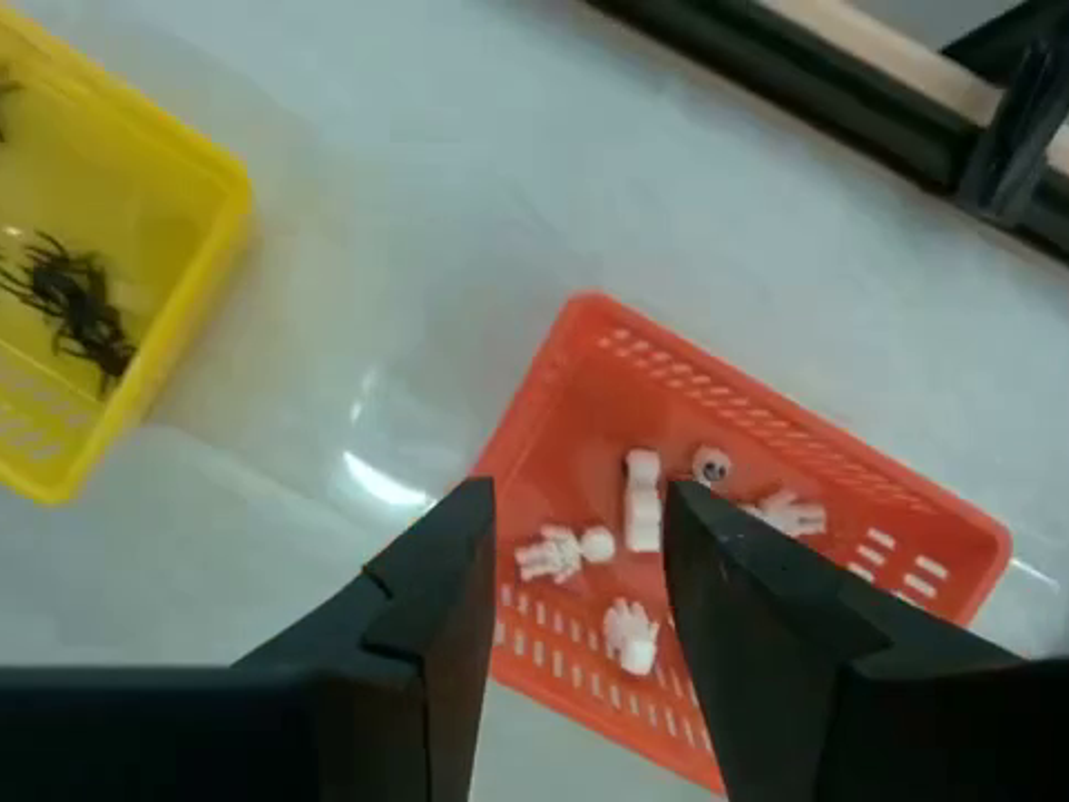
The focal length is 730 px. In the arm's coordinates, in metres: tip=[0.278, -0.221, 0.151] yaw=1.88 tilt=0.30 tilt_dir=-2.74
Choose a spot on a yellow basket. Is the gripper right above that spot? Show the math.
Yellow basket: pixel (21, 268)
Going straight down, the gripper lands at: (567, 424)
Offset right in the picture ~ -0.188 m
Offset up in the picture ~ 0.055 m
Picture right, in the arm's axes = (cos(yaw), sin(yaw)) = (cos(1.88), sin(1.88)) = (-0.304, 0.953)
Picture up, in the arm's axes = (-sin(yaw), cos(yaw)) = (-0.953, -0.304)
Move = offset right * picture right + offset up * picture up = -0.188 * (-0.304, 0.953) + 0.055 * (-0.953, -0.304) = (0.005, -0.196) m
Target = tip + move = (0.278, -0.221) + (0.005, -0.196) = (0.283, -0.417) m
Length of the move = sqrt(0.005**2 + (-0.196)**2) = 0.196 m
Lined up (within 0.02 m)? 0.196 >= 0.02, so no
